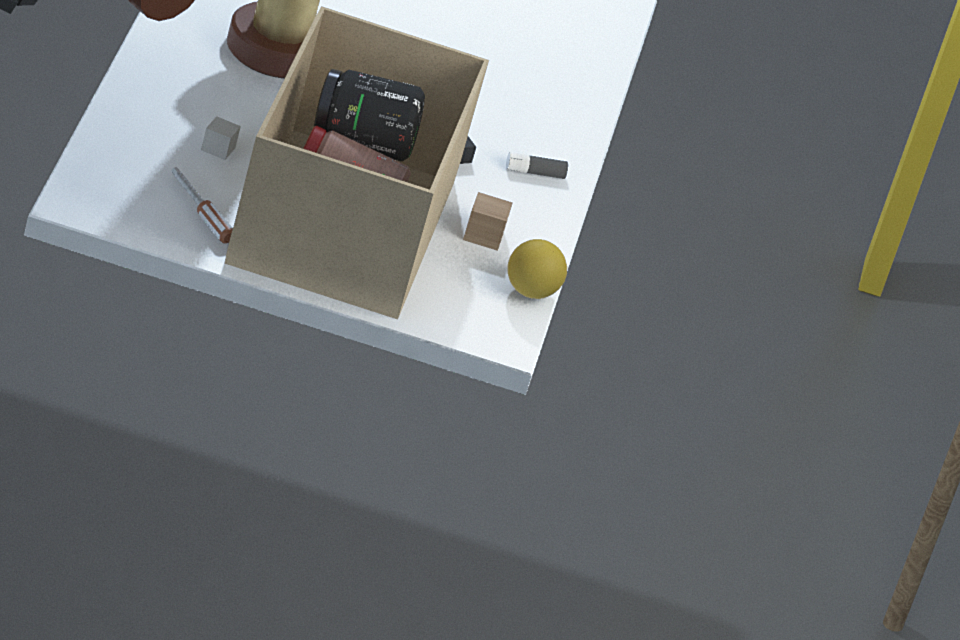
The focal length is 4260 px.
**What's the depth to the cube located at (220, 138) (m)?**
~4.81 m.

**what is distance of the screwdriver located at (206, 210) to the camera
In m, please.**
~4.70 m.

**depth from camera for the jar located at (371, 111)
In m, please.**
~4.70 m.

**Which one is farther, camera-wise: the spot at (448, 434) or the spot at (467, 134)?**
The spot at (448, 434).

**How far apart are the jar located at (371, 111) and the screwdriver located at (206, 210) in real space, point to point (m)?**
~0.21 m.

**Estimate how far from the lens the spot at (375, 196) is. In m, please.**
~4.57 m.

